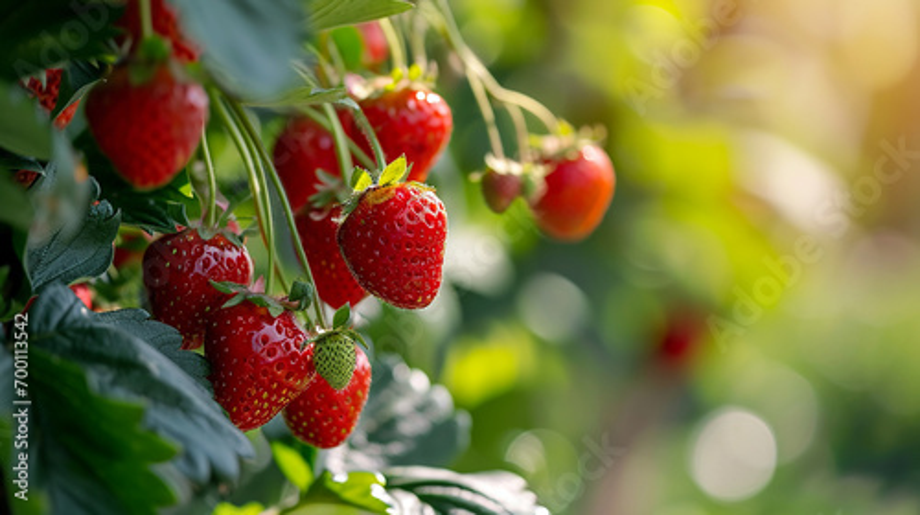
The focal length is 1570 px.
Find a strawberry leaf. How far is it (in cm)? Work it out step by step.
Position in the image: (74, 247)
Endpoints: (30, 276), (120, 217)
Apparent size = √((120 − 30)² + (276 − 217)²) = 108 px
Physical size ≈ 3.1 cm
Depth = focal length × physical size ÷ apparent size = 1570 × 3.1 ÷ 108 = 45.1 cm
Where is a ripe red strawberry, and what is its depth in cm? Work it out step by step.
Position in the image: (148, 124)
Endpoints: (116, 68), (175, 173)
Apparent size = √((175 − 116)² + (173 − 68)²) = 120 px
Physical size ≈ 3.1 cm
Depth = focal length × physical size ÷ apparent size = 1570 × 3.1 ÷ 120 = 40.6 cm
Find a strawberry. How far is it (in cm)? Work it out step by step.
Position in the image: (256, 361)
Endpoints: (247, 300), (262, 423)
Apparent size = √((262 − 247)² + (423 − 300)²) = 124 px
Physical size ≈ 3.7 cm
Depth = focal length × physical size ÷ apparent size = 1570 × 3.7 ÷ 124 = 46.8 cm
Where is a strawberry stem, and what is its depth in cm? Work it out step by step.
Position in the image: (284, 203)
Endpoints: (227, 96), (324, 326)
Apparent size = √((324 − 227)² + (326 − 96)²) = 250 px
Physical size ≈ 7.4 cm
Depth = focal length × physical size ÷ apparent size = 1570 × 7.4 ÷ 250 = 46.5 cm
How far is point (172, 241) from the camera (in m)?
0.489
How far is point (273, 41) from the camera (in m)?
0.347
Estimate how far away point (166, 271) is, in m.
0.481
